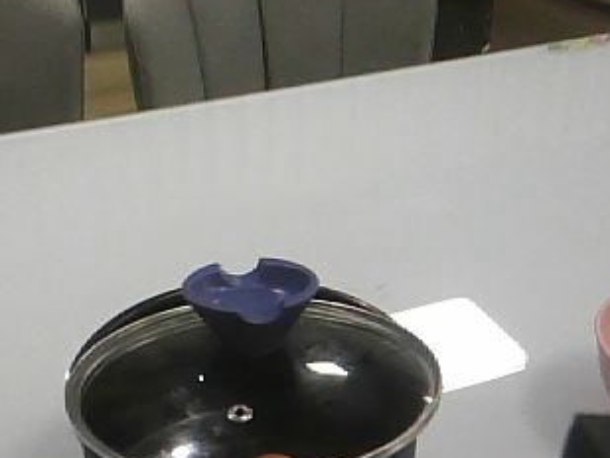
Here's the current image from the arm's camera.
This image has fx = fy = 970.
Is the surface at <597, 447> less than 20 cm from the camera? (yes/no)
yes
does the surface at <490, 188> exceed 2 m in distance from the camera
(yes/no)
no
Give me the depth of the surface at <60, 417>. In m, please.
0.556 m
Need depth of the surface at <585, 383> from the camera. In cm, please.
58.8 cm
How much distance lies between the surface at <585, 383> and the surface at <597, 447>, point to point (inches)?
20.1 in
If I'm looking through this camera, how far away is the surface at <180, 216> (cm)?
78.3 cm
